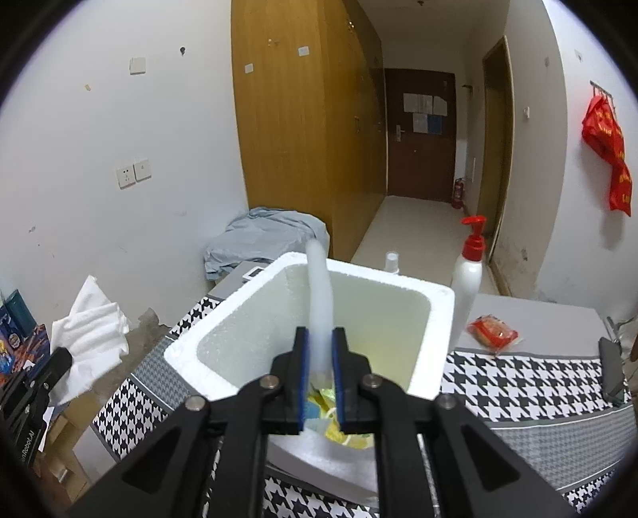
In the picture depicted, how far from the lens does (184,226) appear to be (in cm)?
110.8

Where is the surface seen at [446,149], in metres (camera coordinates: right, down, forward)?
(1.854, -1.776, 2.886)

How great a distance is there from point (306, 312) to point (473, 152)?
10.614ft

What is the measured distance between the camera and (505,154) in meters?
1.653

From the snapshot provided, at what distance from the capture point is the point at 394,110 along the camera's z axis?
9.448 ft

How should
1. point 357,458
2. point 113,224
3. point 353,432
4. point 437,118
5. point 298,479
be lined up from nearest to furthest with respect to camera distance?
point 353,432
point 357,458
point 298,479
point 113,224
point 437,118

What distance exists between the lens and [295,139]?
47.89 inches

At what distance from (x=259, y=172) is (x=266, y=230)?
403 mm

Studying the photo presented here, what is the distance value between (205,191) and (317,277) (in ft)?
4.214

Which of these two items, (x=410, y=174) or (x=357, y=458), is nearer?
(x=357, y=458)

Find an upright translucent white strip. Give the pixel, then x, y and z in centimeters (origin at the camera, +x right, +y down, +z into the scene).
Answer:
(319, 287), at (0.0, 1.0, 15.1)

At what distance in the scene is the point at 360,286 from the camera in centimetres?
22.4

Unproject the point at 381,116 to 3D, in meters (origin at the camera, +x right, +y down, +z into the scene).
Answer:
(0.811, -2.005, 2.646)

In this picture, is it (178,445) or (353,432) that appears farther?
(353,432)

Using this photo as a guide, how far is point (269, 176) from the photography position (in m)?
1.403

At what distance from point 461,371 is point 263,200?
4.867 ft

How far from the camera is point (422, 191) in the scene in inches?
132.87

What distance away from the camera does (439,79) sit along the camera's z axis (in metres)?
2.328
